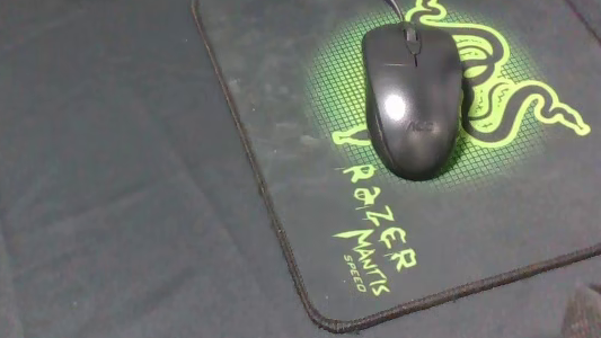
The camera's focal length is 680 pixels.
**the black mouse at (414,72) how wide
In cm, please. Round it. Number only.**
5

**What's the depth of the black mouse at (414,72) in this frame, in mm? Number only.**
401

